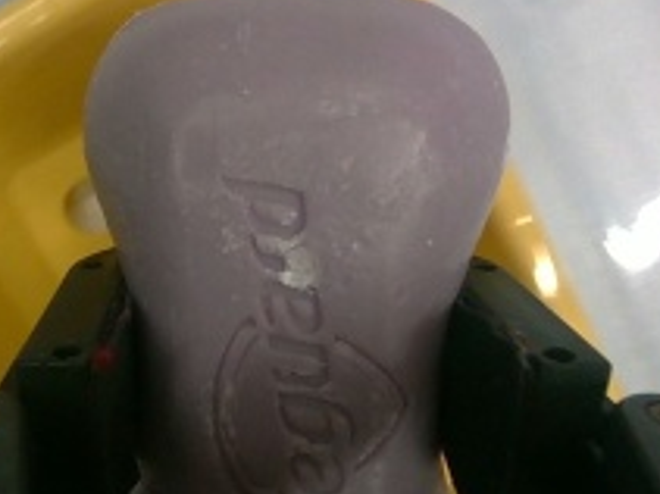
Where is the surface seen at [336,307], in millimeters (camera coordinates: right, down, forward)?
(0, 7, 78)

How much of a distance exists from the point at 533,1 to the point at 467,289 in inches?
4.21

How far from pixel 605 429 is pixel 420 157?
3.5 cm

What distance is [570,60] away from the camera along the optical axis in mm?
176

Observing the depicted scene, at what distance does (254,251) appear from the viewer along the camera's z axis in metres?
0.077

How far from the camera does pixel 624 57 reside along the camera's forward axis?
17.8 cm

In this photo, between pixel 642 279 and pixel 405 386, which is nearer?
pixel 405 386

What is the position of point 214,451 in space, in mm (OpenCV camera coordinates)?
(-14, 24, 78)

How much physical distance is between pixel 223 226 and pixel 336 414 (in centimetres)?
2.5

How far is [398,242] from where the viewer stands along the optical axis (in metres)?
0.079

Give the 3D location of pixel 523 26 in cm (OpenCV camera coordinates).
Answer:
(4.5, -5.2, 17.3)

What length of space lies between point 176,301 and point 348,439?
26 millimetres

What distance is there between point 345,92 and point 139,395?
0.045m

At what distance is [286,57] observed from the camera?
0.079 metres

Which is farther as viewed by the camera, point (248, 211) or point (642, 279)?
point (642, 279)

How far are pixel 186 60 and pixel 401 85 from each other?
25 millimetres

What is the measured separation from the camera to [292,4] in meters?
0.084

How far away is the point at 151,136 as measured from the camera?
0.253 feet

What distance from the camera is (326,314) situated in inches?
3.07

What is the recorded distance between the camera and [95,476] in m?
0.069
